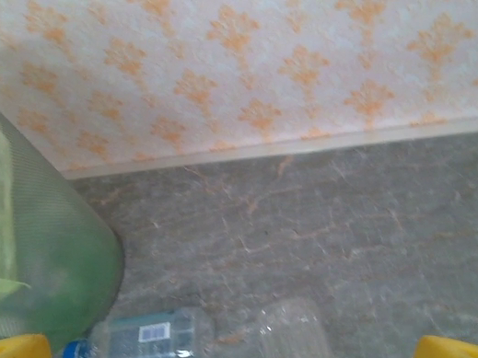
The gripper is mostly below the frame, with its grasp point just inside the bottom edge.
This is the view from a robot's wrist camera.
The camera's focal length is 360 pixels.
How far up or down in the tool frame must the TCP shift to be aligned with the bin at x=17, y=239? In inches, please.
down: 3.2
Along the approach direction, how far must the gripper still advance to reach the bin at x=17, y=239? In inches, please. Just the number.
8.1
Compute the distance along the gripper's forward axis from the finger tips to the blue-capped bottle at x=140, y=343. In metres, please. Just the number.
0.188
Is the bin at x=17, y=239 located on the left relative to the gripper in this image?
Yes
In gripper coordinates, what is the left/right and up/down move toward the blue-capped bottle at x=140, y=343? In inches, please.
left: 3.4, down: 7.4
